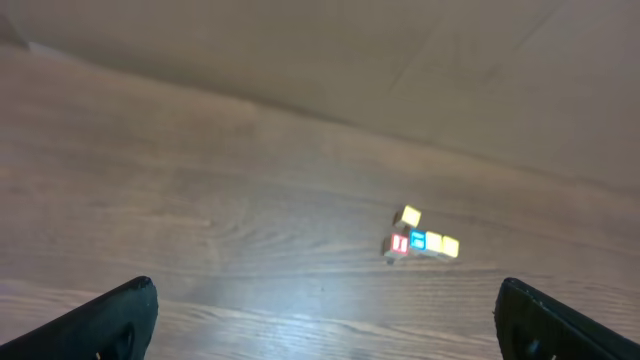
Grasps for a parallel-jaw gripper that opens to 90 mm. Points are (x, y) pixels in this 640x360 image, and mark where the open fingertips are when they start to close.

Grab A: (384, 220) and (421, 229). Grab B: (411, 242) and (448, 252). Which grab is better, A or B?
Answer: A

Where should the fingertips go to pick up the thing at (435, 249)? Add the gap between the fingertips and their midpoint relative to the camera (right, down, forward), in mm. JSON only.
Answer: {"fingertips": [[409, 264], [426, 230]], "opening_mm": 79, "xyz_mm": [170, 116, 572]}

